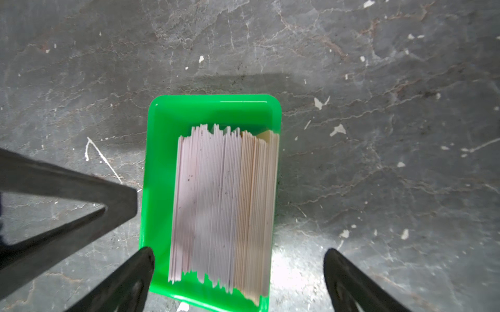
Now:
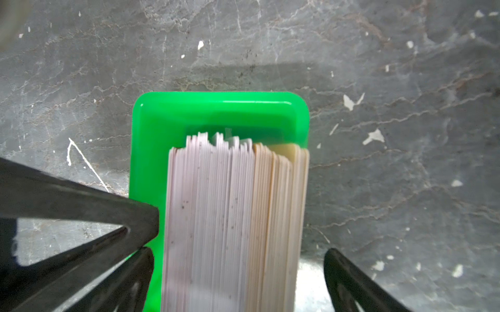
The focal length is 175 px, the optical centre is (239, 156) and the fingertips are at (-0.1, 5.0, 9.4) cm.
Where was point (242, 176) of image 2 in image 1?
[232, 155]
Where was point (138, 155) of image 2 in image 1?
[152, 147]
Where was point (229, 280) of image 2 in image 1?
[223, 233]
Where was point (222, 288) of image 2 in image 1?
[218, 240]
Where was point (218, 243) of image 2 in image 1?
[215, 206]
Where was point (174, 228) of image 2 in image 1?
[181, 197]
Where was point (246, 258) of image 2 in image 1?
[235, 215]
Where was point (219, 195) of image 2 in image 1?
[216, 170]
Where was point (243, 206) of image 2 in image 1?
[233, 177]
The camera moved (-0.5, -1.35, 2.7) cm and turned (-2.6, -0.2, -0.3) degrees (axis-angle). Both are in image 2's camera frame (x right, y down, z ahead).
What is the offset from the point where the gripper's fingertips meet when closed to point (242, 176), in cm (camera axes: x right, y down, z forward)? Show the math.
In image 1: (232, 155)
Lens distortion: small
With the camera's turn undone = (232, 155) rotated by (2.6, 0.2, 0.3) degrees = (233, 147)
Parallax in y = 147 − 176 = -29 px
Pixels from centre = 147 − 156 = -9 px
Depth = (focal length × move down − pixels from centre × move ahead) / parallax = (175 × (-1.35) − (-9) × 2.7) / (-29) = (-236.25 − (-24.3)) / (-29) = -211.95 / (-29) = 7.3 cm
Right of the camera = (x − centre x) × depth / focal length = (242 − 239) × 7.3 / 175 = 0.1 cm
Down from the camera = (y − centre y) × depth / focal length = (176 − 156) × 7.3 / 175 = 0.8 cm
From the fingertips = (right, down, depth) − fingertips = (0.1, 0.8, 7.3) − (-0.1, 5.0, 9.4) = (0.2, -4.2, -2.1) cm
Would closing now pinch that exact spot? no
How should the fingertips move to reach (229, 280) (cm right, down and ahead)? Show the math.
In image 1: (223, 233)
Lens distortion: small
With the camera's turn undone = (223, 233) rotated by (2.6, 0.2, 0.3) degrees = (224, 224)
Parallax in y = 224 − 280 = -56 px
Pixels from centre = 224 − 156 = 68 px
Depth = (focal length × move down − pixels from centre × move ahead) / parallax = (175 × (-1.35) − 68 × 2.7) / (-56) = (-236.25 − 183.6) / (-56) = -419.85 / (-56) = 7.5 cm
Right of the camera ≈ -0.4 cm
Down from the camera ≈ 5.0 cm
From the fingertips = (right, down, depth) − fingertips = (-0.4, 5.0, 7.5) − (-0.1, 5.0, 9.4) = (-0.3, 0.0, -1.9) cm
Would closing now pinch that exact spot? yes
